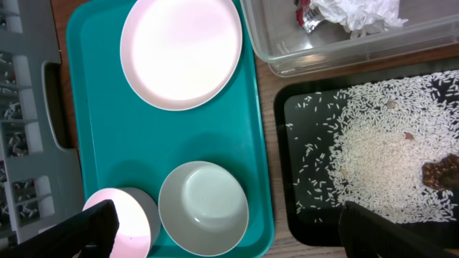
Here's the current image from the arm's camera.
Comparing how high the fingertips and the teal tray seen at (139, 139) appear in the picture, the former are lower.
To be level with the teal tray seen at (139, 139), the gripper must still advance 25.4 cm.
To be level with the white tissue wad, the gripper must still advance 17.1 cm.
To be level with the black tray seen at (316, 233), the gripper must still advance 14.2 cm.
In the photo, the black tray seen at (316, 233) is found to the right of the gripper.
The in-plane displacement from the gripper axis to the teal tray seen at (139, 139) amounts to 14.0 cm left and 9.7 cm down.
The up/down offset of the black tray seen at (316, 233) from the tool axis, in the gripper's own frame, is 17.5 cm down.
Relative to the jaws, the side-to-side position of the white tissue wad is 13.1 cm right.
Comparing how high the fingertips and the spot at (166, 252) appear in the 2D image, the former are higher.
